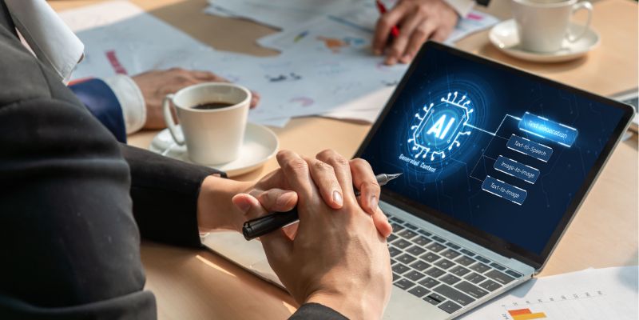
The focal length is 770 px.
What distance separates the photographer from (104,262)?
592mm

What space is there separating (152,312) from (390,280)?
0.83 ft

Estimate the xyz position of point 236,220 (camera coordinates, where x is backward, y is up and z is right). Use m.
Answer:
(-0.92, -0.07, -0.10)

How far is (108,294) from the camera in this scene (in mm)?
598

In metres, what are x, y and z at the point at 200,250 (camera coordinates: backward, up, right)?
(-0.94, -0.11, -0.15)

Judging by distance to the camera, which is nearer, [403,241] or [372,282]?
[372,282]

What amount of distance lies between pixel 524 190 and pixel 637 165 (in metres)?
0.32

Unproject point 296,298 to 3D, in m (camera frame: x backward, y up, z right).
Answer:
(-0.80, -0.14, -0.02)

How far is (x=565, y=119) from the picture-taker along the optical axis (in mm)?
927

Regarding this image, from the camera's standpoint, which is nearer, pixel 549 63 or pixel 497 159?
pixel 497 159

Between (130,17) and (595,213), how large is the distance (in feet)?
3.64

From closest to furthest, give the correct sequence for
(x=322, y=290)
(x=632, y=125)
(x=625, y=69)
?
(x=322, y=290), (x=632, y=125), (x=625, y=69)

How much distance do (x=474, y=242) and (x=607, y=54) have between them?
76 cm

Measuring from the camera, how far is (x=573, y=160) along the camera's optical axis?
2.94 ft

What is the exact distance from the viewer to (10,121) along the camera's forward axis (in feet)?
1.85

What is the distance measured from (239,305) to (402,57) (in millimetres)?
796

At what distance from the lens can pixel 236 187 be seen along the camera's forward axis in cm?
94

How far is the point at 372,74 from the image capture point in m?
1.43

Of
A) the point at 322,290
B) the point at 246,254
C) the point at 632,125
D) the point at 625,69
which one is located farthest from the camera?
the point at 625,69

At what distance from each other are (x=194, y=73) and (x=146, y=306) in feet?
2.64

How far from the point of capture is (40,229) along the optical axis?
56cm

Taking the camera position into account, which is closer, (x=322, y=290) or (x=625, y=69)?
(x=322, y=290)

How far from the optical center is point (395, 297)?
82 cm
